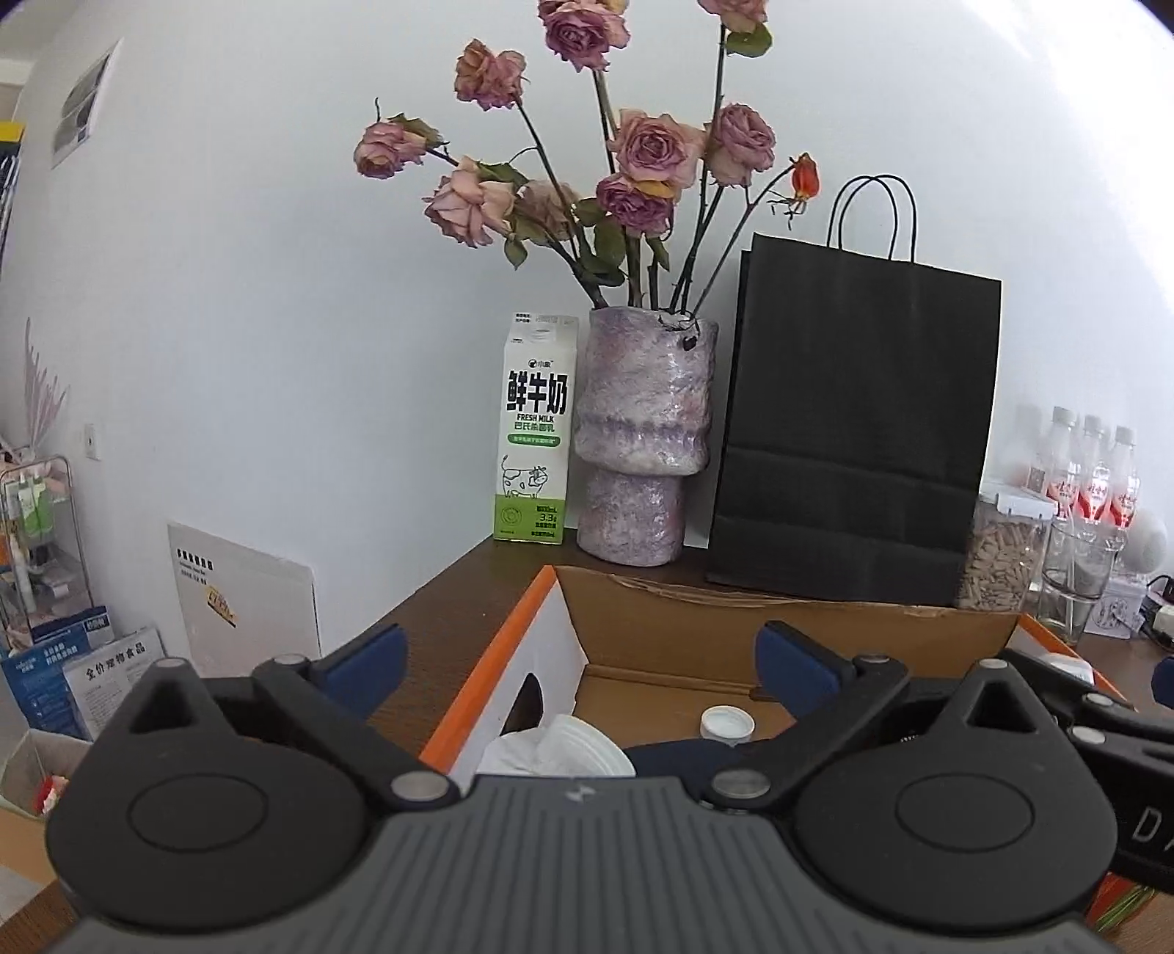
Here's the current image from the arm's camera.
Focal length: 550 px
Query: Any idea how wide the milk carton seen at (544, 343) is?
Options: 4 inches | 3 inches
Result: 3 inches
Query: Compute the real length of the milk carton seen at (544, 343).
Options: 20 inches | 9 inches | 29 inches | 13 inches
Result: 9 inches
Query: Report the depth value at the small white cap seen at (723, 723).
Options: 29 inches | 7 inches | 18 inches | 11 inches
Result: 11 inches
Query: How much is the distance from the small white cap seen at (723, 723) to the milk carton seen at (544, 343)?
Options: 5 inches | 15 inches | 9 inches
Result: 15 inches
